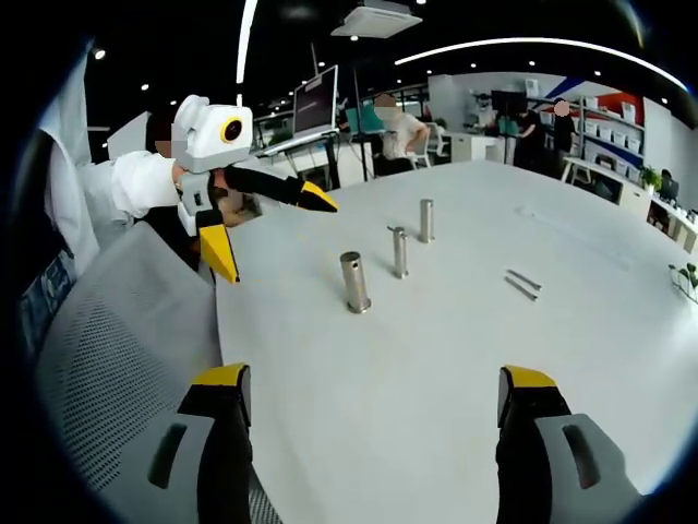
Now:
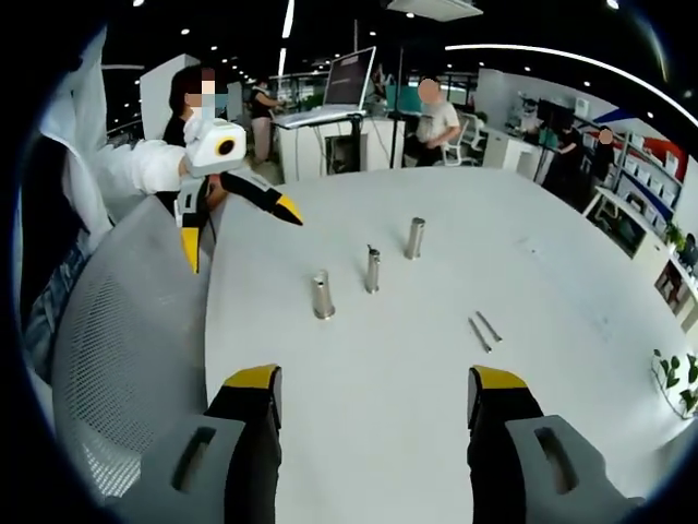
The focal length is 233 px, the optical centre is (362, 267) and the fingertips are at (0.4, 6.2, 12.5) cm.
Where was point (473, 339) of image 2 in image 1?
[515, 292]
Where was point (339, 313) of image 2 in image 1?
[375, 304]
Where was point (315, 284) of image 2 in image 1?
[348, 269]
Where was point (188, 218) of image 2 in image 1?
[203, 217]
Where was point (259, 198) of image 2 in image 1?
[277, 190]
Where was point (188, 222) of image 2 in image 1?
[204, 221]
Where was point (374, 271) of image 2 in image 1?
[402, 251]
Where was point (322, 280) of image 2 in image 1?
[356, 261]
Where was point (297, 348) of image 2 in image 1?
[340, 347]
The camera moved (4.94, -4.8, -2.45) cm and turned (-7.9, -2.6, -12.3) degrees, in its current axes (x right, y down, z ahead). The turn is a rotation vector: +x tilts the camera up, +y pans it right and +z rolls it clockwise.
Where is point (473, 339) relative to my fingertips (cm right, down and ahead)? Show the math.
In image 1: (515, 292)
Lens distortion: too large to triangulate
Depth by eye ≈ 24.7 cm
Right of the camera ≈ 13.3 cm
Down from the camera ≈ 8.6 cm
Offset = (right, down, depth) - fingertips = (13.3, 8.6, 24.7) - (0.4, 6.2, 12.5) = (12.9, 2.4, 12.2) cm
Between the fingers? no
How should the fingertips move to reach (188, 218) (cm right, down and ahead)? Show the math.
In image 1: (203, 217)
Lens distortion: too large to triangulate
Depth by eye ≈ 18.7 cm
Right of the camera ≈ -18.1 cm
Down from the camera ≈ -5.1 cm
Offset = (right, down, depth) - fingertips = (-18.1, -5.1, 18.7) - (0.4, 6.2, 12.5) = (-18.5, -11.3, 6.2) cm
Between the fingers? no
